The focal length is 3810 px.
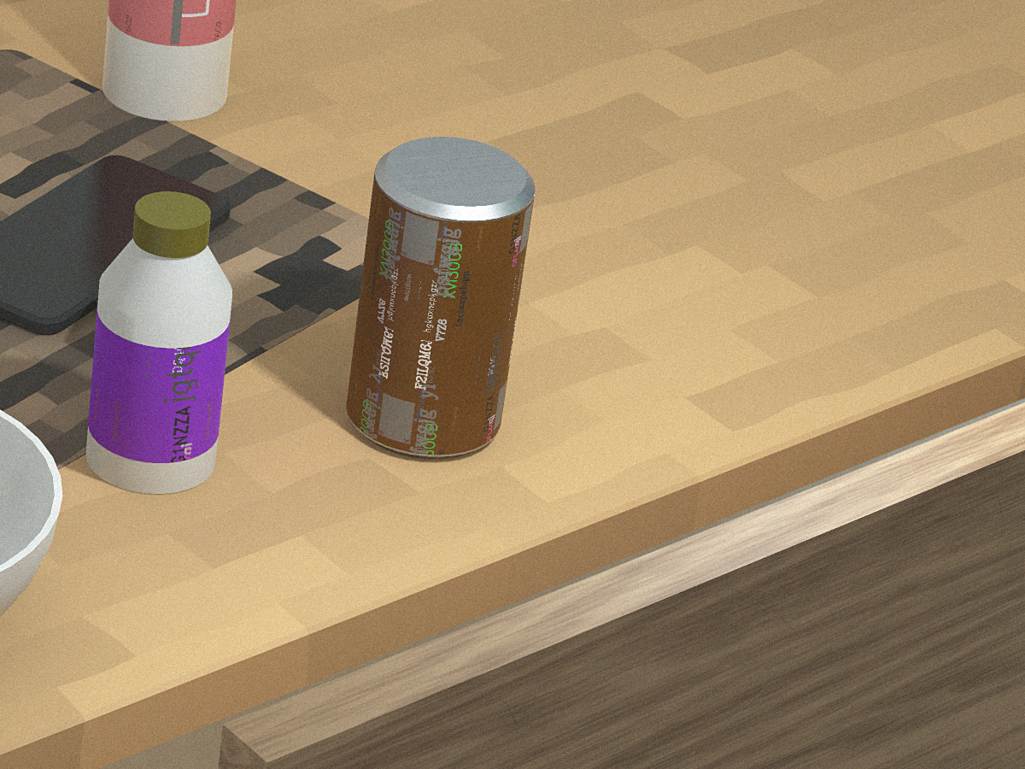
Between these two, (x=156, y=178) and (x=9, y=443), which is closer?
(x=9, y=443)

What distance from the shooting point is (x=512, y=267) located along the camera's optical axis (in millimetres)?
1554

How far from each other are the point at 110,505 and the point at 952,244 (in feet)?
1.56

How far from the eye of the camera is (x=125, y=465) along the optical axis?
1.54 m

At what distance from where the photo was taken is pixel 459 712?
108.4cm

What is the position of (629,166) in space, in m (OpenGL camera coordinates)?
(0.057, 0.105, -1.832)

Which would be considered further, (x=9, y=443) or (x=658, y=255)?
(x=658, y=255)

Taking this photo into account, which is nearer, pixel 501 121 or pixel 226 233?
pixel 226 233

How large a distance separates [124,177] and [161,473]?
0.25 meters

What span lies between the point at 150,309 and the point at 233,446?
102mm

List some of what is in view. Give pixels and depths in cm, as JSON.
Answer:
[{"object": "can", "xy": [439, 296], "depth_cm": 154.5}, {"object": "bottle", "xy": [160, 352], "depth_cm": 150.8}]

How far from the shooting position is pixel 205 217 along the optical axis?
1503 mm

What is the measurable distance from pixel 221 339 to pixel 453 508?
0.12m

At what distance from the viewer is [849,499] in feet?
3.89

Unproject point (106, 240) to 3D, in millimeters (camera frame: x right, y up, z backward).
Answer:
(-181, 64, -1694)

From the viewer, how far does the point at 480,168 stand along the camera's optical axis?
155.6cm

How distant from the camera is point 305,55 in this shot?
1887mm

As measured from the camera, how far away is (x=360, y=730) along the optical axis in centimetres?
105.7
